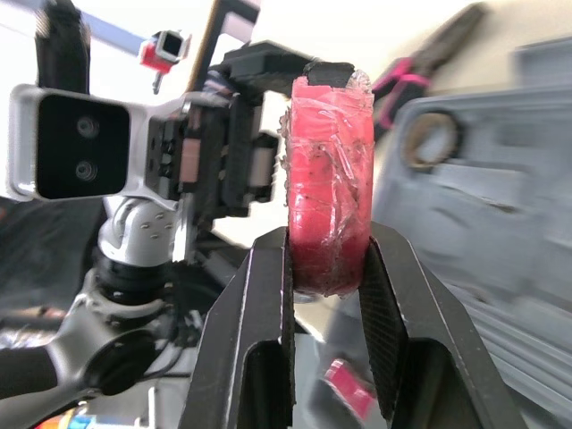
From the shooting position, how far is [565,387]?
13.9 cm

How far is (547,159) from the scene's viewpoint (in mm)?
169

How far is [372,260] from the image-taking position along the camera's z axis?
7.4 cm

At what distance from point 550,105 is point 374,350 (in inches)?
6.80

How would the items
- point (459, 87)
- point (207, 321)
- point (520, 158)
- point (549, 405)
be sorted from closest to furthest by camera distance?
point (207, 321)
point (549, 405)
point (520, 158)
point (459, 87)

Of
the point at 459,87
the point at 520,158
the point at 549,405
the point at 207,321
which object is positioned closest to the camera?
the point at 207,321

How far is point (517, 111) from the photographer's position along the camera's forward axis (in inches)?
7.30

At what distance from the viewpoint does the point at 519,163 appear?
180mm

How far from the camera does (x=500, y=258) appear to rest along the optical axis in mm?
176

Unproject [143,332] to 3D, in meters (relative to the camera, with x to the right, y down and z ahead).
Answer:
(-0.122, 0.101, 0.298)

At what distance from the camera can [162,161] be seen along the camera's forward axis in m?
0.156

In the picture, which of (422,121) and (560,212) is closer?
(560,212)

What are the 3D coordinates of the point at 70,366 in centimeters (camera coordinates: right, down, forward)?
(-17.1, 12.1, 27.4)

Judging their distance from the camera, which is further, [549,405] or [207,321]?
[549,405]

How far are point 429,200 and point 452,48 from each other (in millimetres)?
111

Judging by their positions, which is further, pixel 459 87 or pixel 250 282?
pixel 459 87

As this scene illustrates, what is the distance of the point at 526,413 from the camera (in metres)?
0.147

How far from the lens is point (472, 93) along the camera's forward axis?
0.209 metres

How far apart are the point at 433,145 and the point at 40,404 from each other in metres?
0.336

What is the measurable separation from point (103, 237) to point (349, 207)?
0.792 ft

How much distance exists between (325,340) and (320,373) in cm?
2.4

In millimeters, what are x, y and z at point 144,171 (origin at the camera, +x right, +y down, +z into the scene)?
(-70, -22, 174)

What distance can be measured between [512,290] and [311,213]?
0.141m
